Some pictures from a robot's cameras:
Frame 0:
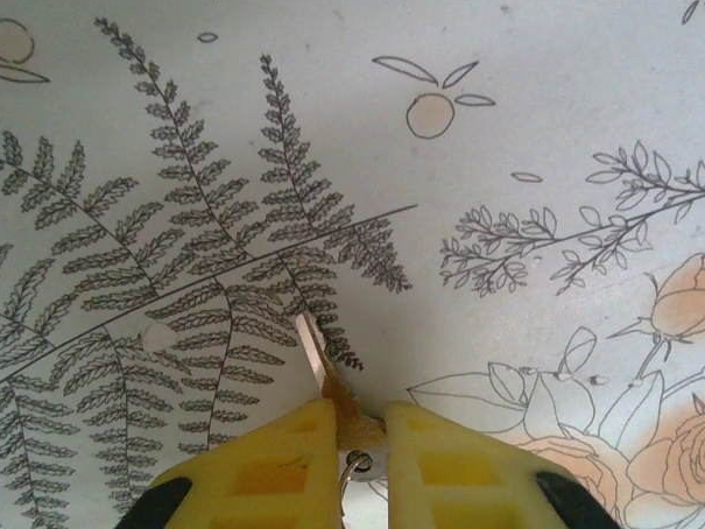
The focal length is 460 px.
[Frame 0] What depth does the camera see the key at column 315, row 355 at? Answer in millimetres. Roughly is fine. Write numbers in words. ninety-three millimetres
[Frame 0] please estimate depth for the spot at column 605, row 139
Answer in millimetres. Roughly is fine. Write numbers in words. eighty-two millimetres
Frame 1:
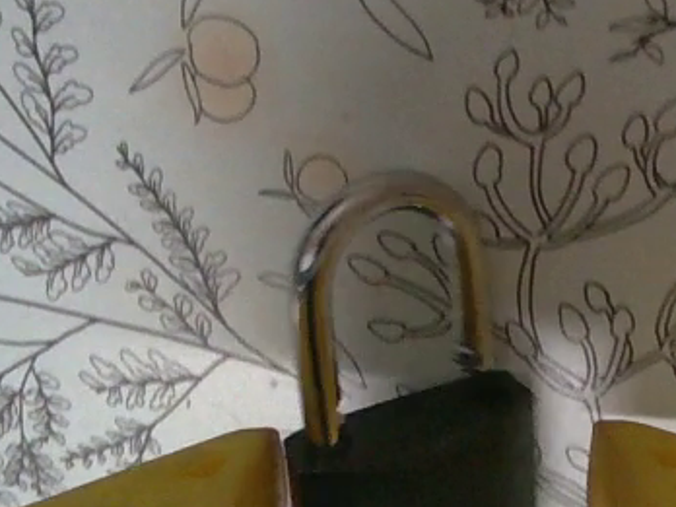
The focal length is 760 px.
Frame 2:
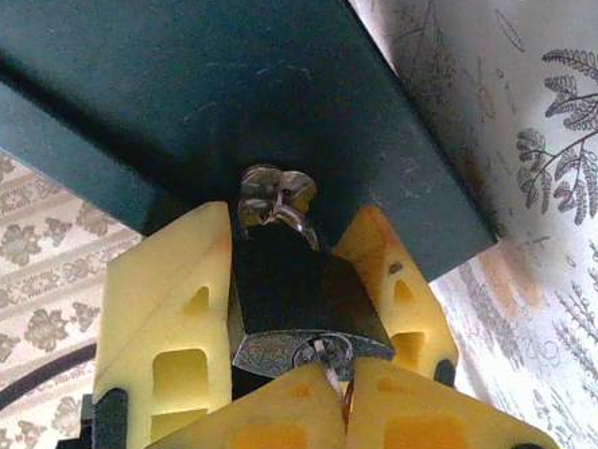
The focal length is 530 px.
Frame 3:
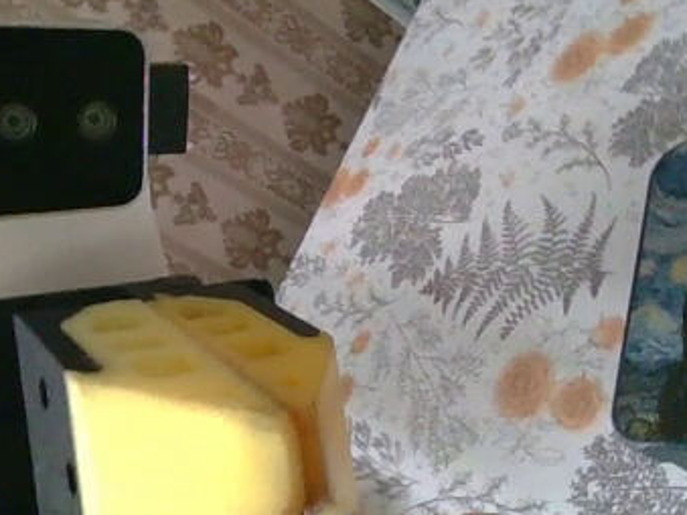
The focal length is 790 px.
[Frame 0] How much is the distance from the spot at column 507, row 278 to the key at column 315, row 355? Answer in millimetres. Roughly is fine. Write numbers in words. forty-one millimetres
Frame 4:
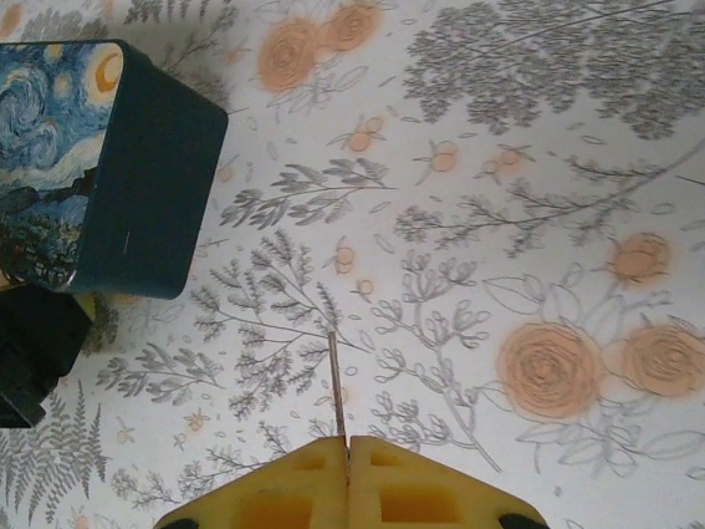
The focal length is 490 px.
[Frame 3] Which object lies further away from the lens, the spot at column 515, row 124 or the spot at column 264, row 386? the spot at column 515, row 124
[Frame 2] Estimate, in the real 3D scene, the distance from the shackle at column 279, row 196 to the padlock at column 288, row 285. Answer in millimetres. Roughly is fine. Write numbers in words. twenty-seven millimetres
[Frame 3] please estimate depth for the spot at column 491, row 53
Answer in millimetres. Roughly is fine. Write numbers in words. six hundred fifty-one millimetres
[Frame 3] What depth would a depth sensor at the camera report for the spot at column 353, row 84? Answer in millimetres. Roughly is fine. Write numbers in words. eight hundred eighty-one millimetres
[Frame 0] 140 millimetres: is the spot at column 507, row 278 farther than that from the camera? no
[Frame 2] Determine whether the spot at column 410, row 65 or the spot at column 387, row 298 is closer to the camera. the spot at column 387, row 298
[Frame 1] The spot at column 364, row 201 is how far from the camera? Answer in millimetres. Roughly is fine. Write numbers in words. ninety-eight millimetres
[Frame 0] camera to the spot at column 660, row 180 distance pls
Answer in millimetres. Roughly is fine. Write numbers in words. eighty-four millimetres
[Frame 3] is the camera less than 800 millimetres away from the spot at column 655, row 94 yes
